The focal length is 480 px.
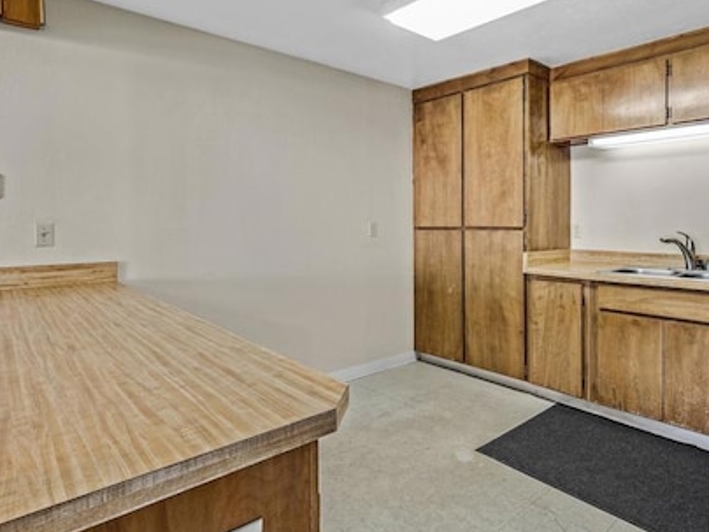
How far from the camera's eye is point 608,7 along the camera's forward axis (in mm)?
2181

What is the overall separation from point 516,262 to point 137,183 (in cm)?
241

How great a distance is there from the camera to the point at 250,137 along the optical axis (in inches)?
123

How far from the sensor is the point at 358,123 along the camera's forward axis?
3651 millimetres

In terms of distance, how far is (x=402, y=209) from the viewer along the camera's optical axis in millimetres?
4027

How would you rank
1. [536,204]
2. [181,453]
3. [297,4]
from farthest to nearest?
1. [536,204]
2. [297,4]
3. [181,453]

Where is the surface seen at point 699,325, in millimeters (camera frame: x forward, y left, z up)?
(2315, -1819, -319)

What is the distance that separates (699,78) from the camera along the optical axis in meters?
2.40

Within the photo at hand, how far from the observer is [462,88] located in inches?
140

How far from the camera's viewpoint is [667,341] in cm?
245

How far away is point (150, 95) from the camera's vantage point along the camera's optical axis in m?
2.79

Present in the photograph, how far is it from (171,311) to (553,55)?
2.76 m

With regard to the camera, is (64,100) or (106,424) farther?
(64,100)

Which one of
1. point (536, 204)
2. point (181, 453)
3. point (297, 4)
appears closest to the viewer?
point (181, 453)

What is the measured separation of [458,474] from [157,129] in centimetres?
242

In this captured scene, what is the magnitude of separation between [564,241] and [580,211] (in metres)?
0.26

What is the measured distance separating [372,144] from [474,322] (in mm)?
1596

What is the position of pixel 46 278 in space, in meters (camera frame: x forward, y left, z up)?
(2.56, 1.42, -0.04)

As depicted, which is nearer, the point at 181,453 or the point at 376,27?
the point at 181,453

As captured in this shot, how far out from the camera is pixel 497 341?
347 cm

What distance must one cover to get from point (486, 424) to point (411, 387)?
778mm

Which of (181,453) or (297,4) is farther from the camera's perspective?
(297,4)

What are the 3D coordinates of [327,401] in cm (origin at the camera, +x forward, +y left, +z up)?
(90, 4, -24)
